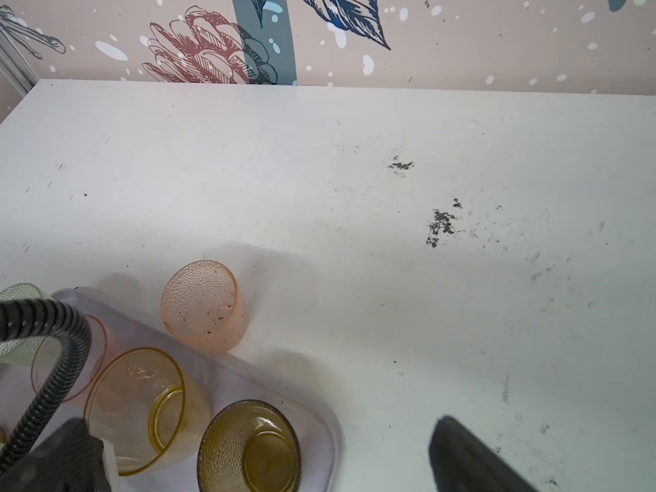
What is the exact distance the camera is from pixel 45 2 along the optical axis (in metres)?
0.53

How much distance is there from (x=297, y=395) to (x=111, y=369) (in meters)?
0.17

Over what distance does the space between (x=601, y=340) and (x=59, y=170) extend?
28.34 inches

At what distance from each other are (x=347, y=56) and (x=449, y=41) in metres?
0.14

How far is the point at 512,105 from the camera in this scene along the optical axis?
49.5cm

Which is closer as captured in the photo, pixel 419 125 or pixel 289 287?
pixel 289 287

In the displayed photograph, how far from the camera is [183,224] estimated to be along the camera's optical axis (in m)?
0.43

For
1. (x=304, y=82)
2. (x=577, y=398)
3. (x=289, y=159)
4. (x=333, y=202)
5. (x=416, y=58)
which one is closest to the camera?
(x=577, y=398)

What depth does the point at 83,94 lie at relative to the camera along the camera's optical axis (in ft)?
1.97

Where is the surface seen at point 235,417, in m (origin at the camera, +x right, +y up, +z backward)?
(-0.073, -0.123, -0.260)

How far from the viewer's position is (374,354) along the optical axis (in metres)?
0.35

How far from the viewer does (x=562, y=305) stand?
0.37 m

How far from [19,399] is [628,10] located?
776mm

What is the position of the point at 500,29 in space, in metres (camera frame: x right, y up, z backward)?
(0.205, 0.251, -0.470)

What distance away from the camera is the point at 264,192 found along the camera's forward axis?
45.3 cm

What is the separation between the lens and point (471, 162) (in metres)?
0.46

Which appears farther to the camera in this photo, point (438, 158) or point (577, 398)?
point (438, 158)
